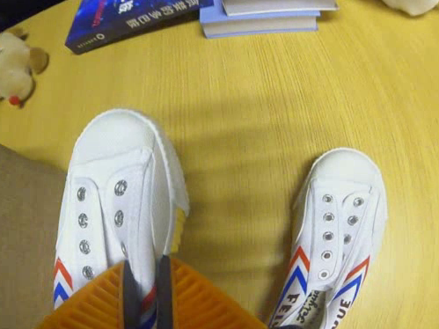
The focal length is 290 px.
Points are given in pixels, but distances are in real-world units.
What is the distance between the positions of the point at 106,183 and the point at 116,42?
39.1 centimetres

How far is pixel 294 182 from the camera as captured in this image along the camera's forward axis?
11.50 inches

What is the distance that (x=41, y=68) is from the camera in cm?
44.8

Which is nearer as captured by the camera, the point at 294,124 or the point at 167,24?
the point at 294,124

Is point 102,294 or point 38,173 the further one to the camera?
point 38,173

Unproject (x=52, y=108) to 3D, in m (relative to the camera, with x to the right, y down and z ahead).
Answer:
(-0.272, -0.106, 0.410)

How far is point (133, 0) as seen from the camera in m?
0.38

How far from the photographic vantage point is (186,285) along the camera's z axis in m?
0.11

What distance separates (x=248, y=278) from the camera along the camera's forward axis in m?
0.27

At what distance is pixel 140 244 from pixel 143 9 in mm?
393

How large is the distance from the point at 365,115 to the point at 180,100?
0.752ft

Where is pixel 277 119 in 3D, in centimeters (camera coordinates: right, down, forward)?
(6.7, -5.6, 31.9)

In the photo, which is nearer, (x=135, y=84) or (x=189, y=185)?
(x=189, y=185)

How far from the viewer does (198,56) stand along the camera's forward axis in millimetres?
377

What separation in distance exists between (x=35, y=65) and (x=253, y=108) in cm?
42.2

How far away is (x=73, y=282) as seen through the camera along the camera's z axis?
134 millimetres

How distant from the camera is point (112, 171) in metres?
0.15
